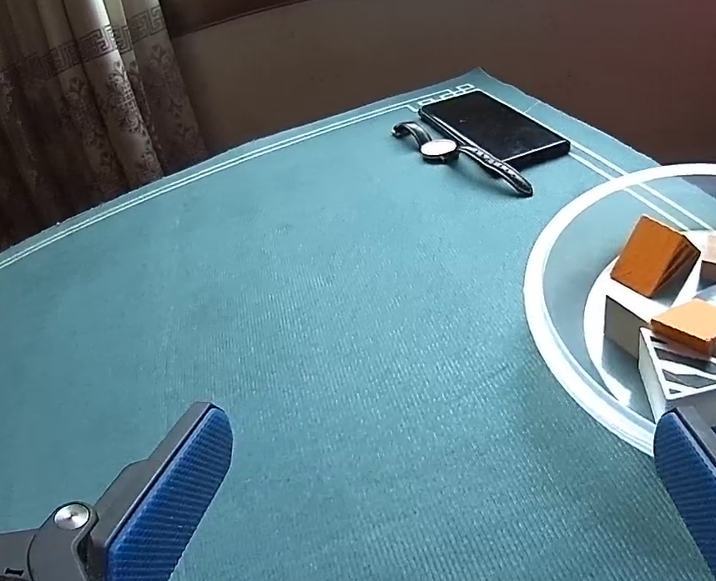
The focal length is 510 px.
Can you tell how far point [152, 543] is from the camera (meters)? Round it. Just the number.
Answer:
0.08
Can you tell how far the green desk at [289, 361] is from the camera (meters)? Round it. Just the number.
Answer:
0.29
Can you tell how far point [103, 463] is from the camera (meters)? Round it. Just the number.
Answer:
0.26
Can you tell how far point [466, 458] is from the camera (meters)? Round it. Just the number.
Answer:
0.21
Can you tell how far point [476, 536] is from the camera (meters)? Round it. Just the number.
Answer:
0.18
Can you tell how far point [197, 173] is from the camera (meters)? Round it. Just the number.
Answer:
0.53
